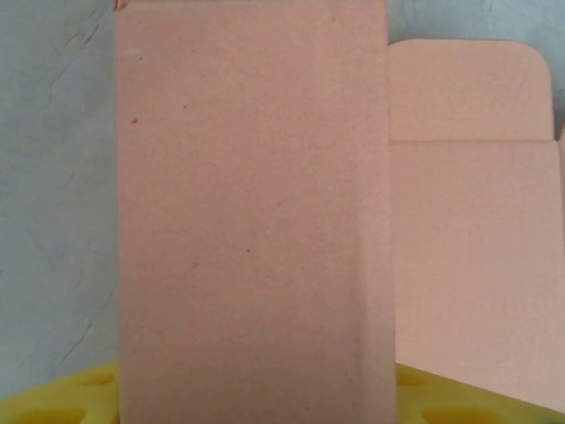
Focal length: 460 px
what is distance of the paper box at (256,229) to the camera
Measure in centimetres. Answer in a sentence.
Seen from the camera, the paper box at (256,229) lies at a depth of 6.0 cm.
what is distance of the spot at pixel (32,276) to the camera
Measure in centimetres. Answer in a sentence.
Seen from the camera, the spot at pixel (32,276) lies at a depth of 15.0 cm.
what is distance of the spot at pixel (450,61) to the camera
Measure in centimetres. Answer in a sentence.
Seen from the camera, the spot at pixel (450,61) lies at a depth of 17.9 cm.
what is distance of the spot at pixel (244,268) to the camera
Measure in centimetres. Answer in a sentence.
Seen from the camera, the spot at pixel (244,268) lies at a depth of 5.9 cm.
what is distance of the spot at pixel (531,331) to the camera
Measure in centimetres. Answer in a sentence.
Seen from the camera, the spot at pixel (531,331) lies at a depth of 18.5 cm.
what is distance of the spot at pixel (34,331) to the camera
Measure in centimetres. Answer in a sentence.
Seen from the camera, the spot at pixel (34,331) lies at a depth of 15.0 cm.
